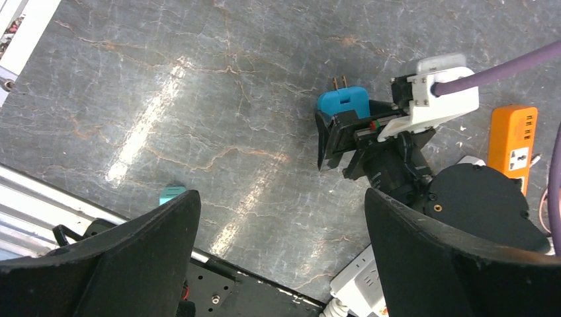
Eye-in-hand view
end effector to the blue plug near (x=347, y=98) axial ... 0.190 metres.
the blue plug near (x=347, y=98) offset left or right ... Right by 0.078 metres.
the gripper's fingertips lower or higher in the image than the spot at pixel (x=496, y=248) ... Higher.
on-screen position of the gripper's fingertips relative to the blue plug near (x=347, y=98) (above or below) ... Below.
